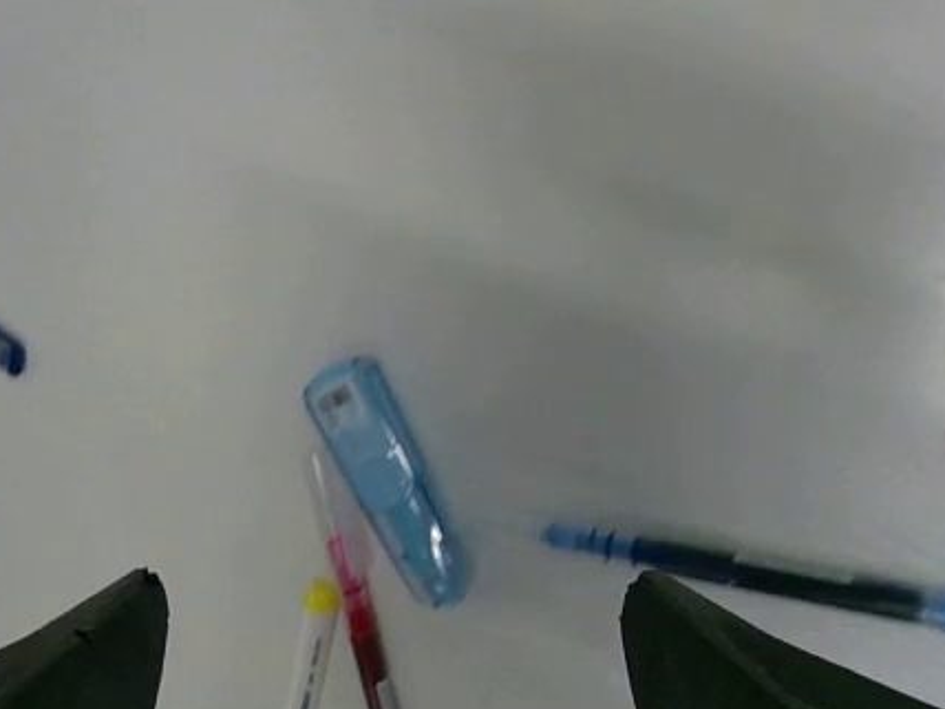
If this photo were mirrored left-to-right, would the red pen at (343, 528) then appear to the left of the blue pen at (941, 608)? No
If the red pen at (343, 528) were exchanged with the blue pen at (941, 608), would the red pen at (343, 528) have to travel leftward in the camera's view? No
